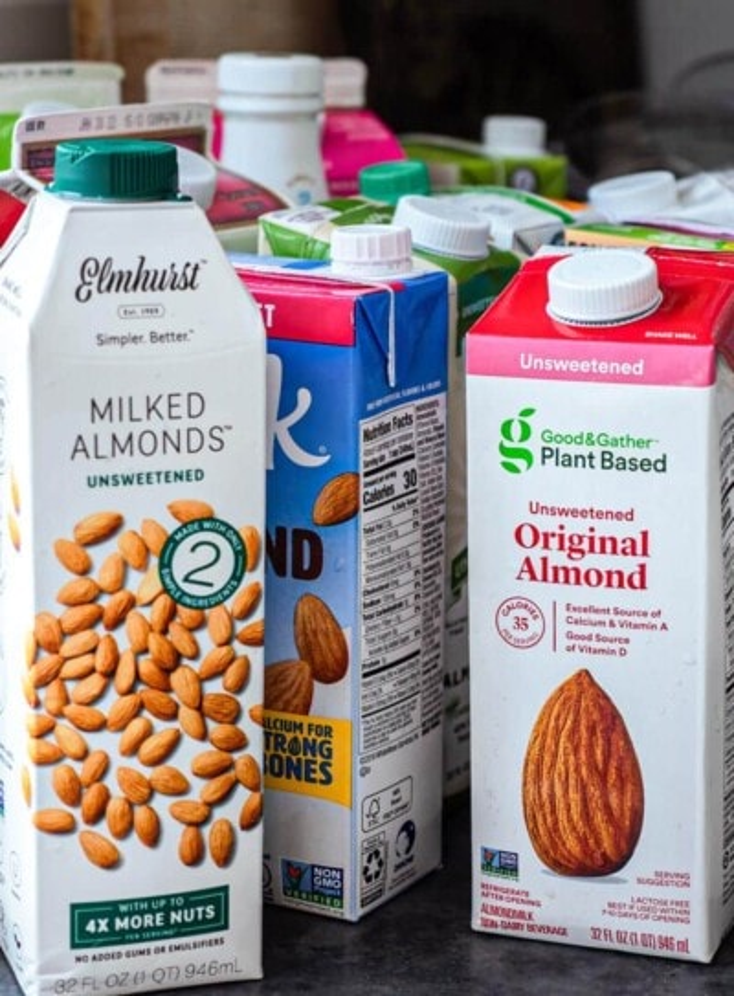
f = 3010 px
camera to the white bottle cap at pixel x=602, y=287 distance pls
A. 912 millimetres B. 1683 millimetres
A. 912 millimetres
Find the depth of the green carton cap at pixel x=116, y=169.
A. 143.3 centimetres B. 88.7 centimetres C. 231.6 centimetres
B. 88.7 centimetres
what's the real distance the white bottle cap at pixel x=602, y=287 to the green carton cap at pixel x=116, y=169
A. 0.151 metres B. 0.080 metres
A. 0.151 metres
